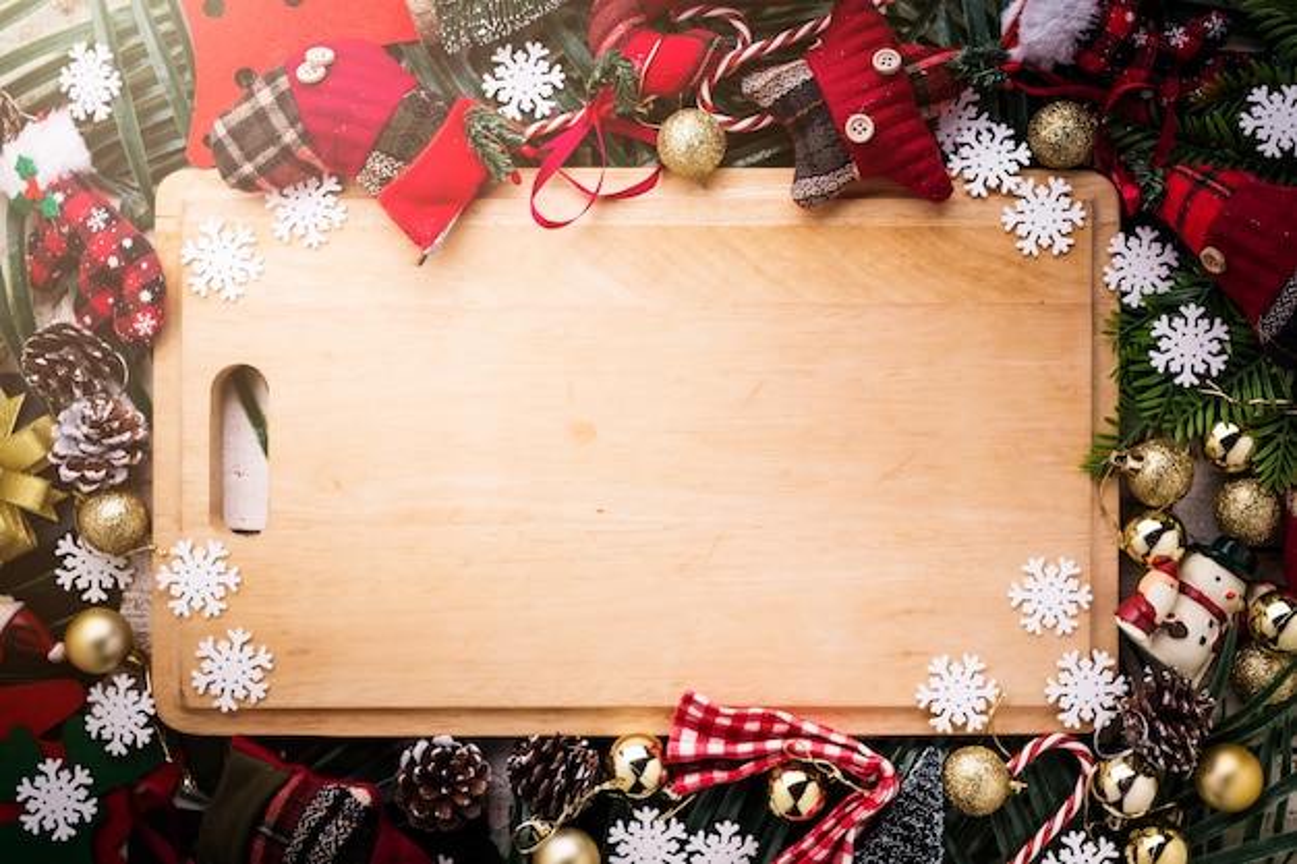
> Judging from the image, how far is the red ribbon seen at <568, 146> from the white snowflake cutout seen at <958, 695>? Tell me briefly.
Just about 30.5 centimetres.
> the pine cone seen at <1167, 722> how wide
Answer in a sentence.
I'd estimate 4.2 centimetres.
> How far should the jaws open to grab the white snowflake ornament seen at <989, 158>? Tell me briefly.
3.7 centimetres
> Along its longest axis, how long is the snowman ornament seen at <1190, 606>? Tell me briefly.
Approximately 6.7 centimetres.
